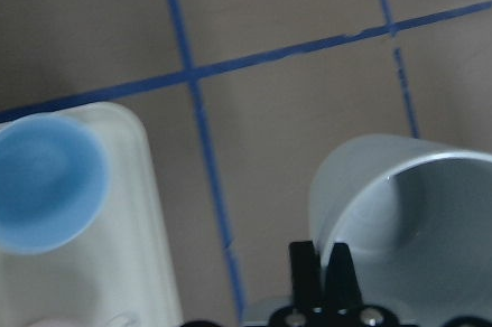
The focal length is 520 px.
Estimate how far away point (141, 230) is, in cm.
41.2
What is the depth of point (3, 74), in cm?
37.8
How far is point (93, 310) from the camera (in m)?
0.386
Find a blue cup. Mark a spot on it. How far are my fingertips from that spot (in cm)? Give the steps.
Where the fingertips would meet: pixel (318, 273), depth ~ 16.0 cm
Blue cup: pixel (39, 179), depth ~ 36.0 cm
Forward = object depth - fingertip depth = 36.0 - 16.0 = 20.0 cm
Right of the fingertips ~ -17.7 cm
Down from the fingertips ~ 0.7 cm
Total distance = sqrt(forward**2 + right**2 + down**2) = sqrt(20.0**2 + (-17.7)**2 + 0.7**2) = 26.7 cm
